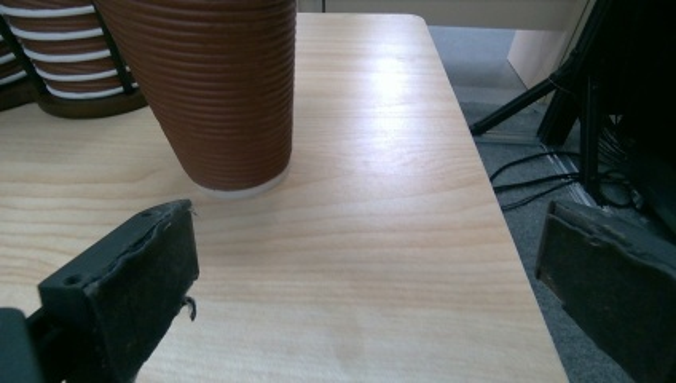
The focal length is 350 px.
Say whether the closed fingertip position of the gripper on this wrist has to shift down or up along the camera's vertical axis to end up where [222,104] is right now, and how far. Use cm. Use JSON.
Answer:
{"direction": "up", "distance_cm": 4.3}

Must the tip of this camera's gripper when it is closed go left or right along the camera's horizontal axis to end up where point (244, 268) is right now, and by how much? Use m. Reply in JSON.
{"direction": "left", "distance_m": 0.050}

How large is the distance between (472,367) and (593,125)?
4.570ft

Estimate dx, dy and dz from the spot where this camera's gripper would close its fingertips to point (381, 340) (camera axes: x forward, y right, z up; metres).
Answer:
(0.018, 0.008, -0.050)

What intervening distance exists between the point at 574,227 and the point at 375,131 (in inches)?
6.92

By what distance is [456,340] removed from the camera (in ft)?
0.43

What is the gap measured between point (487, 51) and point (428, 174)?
2.39 m

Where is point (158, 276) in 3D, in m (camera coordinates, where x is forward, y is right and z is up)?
(0.072, -0.037, -0.018)

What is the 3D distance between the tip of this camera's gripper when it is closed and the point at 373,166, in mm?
102

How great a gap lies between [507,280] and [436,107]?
0.510 feet

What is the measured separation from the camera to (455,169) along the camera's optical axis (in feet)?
0.69

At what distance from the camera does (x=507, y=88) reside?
5.967 feet

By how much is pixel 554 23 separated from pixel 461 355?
71.29 inches

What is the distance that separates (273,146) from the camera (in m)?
0.18

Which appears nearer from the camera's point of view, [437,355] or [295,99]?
[437,355]

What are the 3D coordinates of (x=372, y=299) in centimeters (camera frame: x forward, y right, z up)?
(14.3, 1.4, -4.5)

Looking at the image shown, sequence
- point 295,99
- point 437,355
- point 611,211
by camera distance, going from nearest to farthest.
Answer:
point 437,355
point 295,99
point 611,211

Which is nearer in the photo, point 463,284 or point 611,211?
point 463,284

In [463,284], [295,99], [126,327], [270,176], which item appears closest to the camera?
[126,327]

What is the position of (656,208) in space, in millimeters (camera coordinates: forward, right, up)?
(1057, 979, -53)

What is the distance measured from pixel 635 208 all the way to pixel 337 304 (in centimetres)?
136.7

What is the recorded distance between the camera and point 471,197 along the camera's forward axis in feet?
0.63

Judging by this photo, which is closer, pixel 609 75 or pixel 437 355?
pixel 437 355

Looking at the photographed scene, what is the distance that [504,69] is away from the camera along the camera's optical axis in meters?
2.01

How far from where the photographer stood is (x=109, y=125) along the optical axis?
0.825 feet

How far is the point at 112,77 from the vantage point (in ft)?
0.83

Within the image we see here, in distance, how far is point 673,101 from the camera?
1.03m
